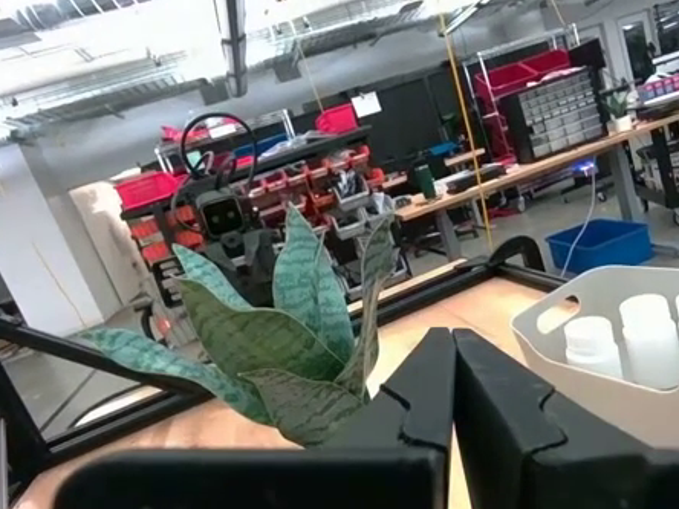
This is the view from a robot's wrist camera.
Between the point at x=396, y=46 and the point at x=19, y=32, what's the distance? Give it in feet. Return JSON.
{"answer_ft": 10.0}
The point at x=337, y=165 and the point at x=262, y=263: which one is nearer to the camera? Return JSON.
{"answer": "point at x=262, y=263"}
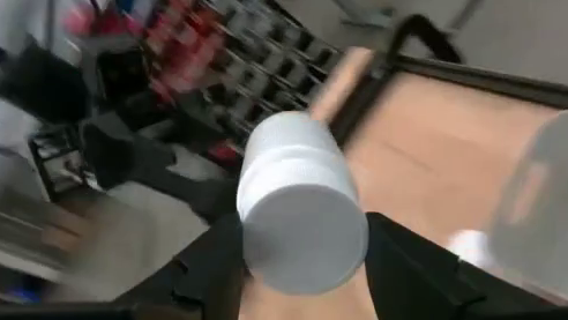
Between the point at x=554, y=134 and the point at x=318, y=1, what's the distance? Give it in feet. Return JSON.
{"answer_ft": 8.0}
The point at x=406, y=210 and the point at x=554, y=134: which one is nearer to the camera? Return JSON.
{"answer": "point at x=554, y=134"}
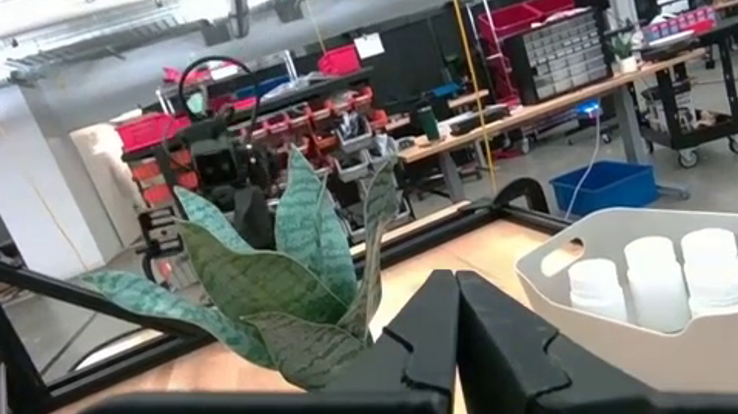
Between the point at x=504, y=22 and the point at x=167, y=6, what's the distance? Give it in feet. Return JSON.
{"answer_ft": 9.8}
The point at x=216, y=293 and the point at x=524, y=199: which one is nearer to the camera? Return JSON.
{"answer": "point at x=216, y=293"}
